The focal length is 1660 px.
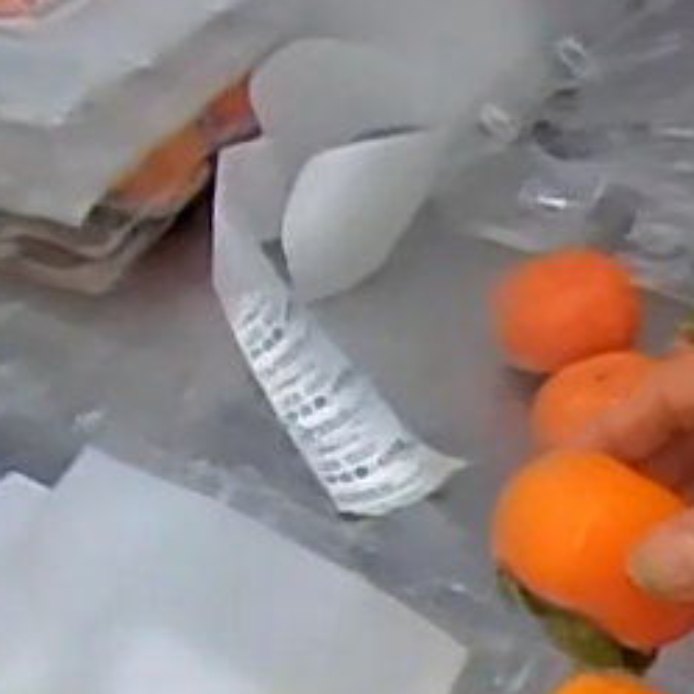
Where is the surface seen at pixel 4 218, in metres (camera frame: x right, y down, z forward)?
(-0.144, -0.053, 0.709)

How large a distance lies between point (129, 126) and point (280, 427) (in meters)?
0.14

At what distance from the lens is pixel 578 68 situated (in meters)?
0.65

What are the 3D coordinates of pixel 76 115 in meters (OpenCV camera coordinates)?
(-0.105, -0.089, 0.657)

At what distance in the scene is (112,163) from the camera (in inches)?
26.67

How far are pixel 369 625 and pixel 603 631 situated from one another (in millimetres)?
165

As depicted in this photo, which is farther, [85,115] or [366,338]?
[366,338]

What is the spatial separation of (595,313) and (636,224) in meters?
0.09

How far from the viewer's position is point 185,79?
704 millimetres

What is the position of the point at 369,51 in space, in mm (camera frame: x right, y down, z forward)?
(10, -130, 751)

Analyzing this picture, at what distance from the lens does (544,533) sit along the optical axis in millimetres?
378

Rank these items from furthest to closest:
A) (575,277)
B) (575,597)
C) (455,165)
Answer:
(455,165) → (575,277) → (575,597)

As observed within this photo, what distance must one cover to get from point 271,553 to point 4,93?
23.2cm

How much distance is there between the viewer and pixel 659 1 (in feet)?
1.94

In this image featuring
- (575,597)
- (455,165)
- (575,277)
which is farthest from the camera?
(455,165)

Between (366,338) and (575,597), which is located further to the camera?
(366,338)

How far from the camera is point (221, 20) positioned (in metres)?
0.72

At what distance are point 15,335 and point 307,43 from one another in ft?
0.59

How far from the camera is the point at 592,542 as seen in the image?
1.225 feet

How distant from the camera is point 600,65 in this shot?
648 mm

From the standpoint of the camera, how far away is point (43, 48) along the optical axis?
2.260 ft

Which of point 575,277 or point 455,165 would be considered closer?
point 575,277

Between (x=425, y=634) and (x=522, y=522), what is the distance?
6.28 inches
